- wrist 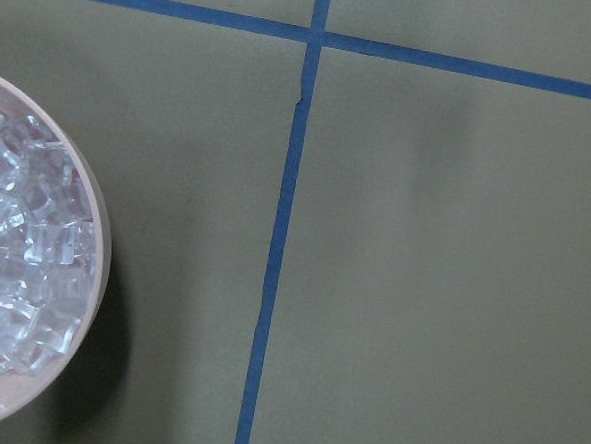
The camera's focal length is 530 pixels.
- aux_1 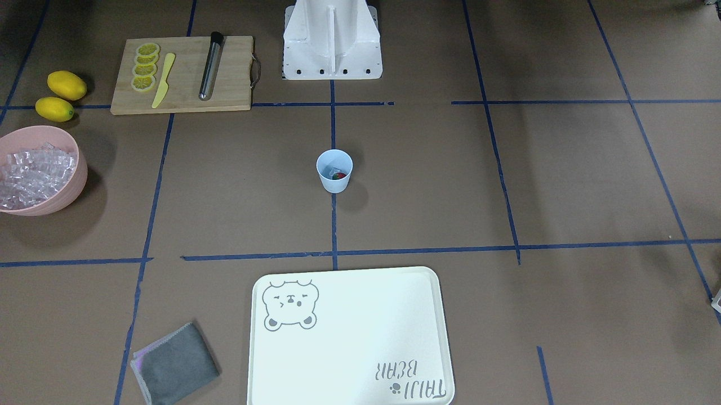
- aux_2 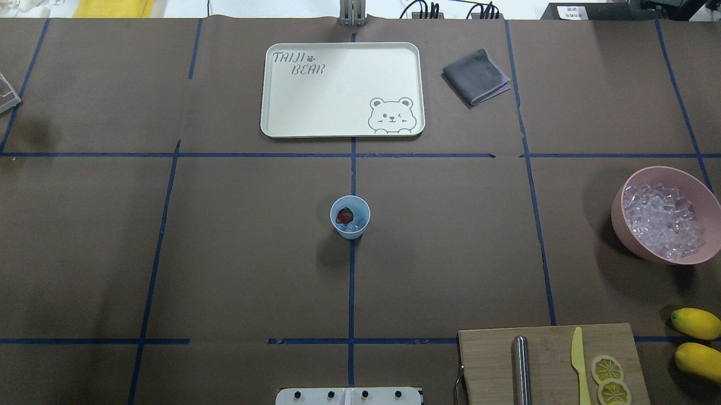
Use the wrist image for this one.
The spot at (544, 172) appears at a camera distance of 14.7 inches.
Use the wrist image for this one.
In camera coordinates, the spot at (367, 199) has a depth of 14.6 inches.
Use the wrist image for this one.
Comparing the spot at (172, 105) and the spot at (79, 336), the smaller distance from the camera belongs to the spot at (79, 336).
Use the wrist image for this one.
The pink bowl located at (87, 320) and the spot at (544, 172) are 12.4 inches apart.
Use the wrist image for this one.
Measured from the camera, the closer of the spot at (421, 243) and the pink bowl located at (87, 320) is the pink bowl located at (87, 320).
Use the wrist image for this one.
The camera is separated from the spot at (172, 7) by 14.3 inches.
